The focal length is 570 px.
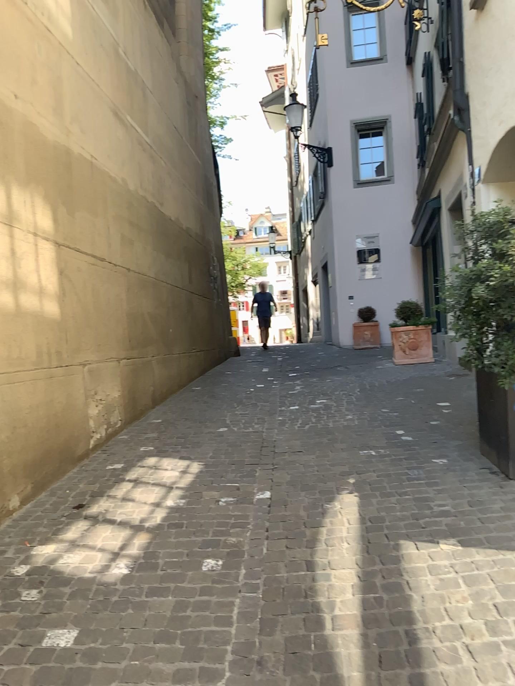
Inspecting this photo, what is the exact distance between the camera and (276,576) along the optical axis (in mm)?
2496

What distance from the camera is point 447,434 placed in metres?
4.40

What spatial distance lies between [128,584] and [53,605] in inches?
12.2

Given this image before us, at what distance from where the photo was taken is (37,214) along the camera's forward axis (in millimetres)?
3910

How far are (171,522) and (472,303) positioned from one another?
217 cm

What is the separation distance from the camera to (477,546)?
257 cm

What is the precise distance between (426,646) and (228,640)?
2.28 ft

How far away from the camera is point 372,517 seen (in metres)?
2.98

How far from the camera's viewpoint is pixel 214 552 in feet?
9.04

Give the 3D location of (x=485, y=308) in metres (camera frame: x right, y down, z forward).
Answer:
(1.34, -0.19, 3.39)

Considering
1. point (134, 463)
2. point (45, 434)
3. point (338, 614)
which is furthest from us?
point (134, 463)

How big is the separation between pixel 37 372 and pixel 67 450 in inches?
27.3

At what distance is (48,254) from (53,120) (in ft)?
3.58

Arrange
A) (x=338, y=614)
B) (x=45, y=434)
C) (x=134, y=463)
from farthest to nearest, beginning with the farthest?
(x=134, y=463) > (x=45, y=434) > (x=338, y=614)

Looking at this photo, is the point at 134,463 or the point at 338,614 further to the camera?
the point at 134,463

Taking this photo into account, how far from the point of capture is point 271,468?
3922 mm

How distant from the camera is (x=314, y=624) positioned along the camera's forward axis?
6.97 ft

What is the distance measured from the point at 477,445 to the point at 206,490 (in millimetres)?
1955

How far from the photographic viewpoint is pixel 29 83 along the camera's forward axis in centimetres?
393

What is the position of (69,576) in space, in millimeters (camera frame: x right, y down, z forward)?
(-844, 1052, 2566)

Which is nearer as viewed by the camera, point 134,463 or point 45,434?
point 45,434

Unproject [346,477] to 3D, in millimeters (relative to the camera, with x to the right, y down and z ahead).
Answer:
(554, 862, 3637)
